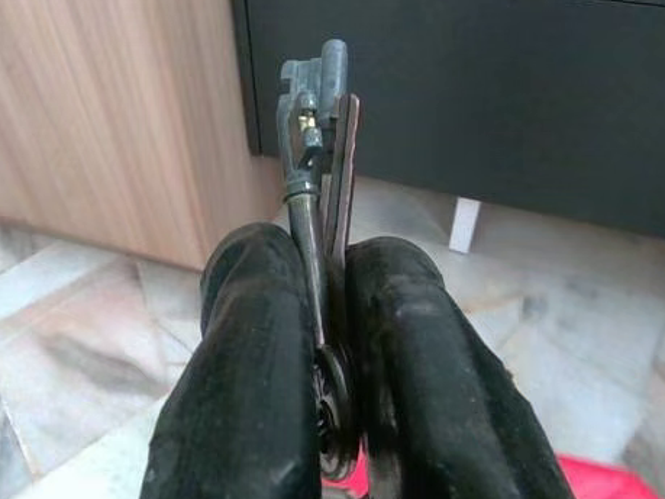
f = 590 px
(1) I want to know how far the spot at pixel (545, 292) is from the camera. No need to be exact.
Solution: around 108 cm
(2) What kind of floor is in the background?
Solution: A pale, marble-look tiled floor
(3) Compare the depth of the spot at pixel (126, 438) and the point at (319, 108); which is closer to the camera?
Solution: the point at (319, 108)
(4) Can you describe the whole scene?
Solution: Two black gripper fingers reach in from the bottom, with a dark metal object pinched between them. Behind it are a light wood-grain panel on the left and a dark piece of furniture with a pale leg on the right. The floor is pale and marbled, and something bright red shows at the bottom edge.
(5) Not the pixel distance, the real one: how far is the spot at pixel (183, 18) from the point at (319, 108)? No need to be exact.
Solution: around 67 cm
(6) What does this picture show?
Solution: A gripper's two black fingers hold a dark metal tool-like object upright in front of some furniture.
